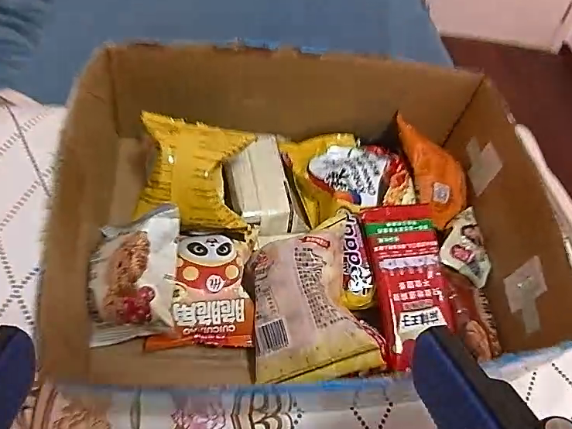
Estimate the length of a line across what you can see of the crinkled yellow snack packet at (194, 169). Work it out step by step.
Physical size ≈ 7.1 cm
Edges: (190, 228), (198, 124)
Size in the image = sqrt((198 - 190)^2 + (228 - 124)^2) = 104 px
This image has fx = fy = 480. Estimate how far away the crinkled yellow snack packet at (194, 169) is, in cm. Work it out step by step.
Distance = focal length * physical size / size in the image = 480 * 7.1 / 104 = 32.8 cm
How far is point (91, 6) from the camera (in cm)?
107.9
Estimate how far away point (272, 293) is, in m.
0.290
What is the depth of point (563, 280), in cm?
25.3
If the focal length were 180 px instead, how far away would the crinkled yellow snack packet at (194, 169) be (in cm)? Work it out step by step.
Distance = focal length * physical size / size in the image = 180 * 7.1 / 104 = 12.3 cm
